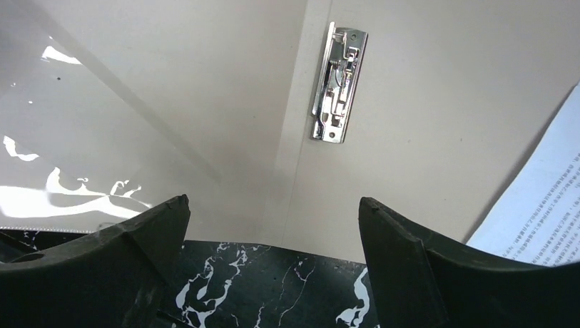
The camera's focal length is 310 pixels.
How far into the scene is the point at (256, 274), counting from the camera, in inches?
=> Approximately 11.3 in
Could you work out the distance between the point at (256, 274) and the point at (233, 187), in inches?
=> Approximately 3.3 in
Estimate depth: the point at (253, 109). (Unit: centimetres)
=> Approximately 27.2 cm
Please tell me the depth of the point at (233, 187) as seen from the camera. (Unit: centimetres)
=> Approximately 27.8 cm
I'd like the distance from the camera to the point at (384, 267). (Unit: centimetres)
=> Approximately 11.1 cm
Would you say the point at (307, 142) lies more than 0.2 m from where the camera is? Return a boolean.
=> True
